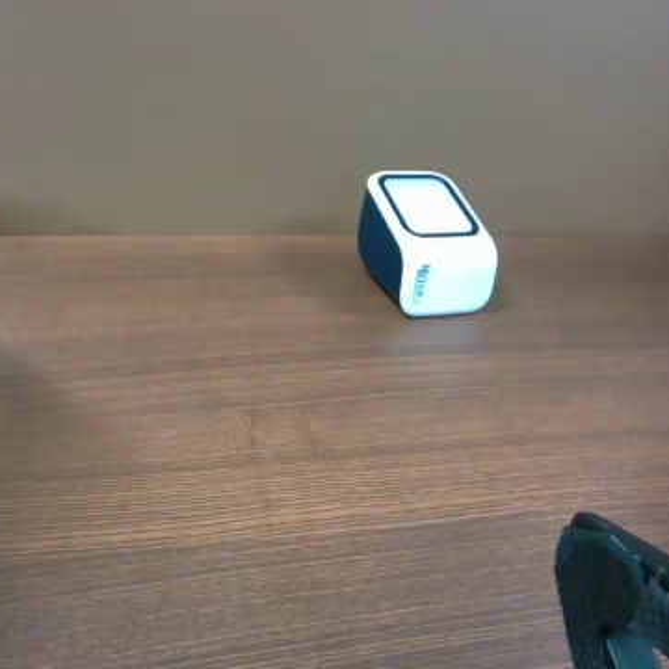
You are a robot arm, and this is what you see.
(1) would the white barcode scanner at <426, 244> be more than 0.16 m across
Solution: No.
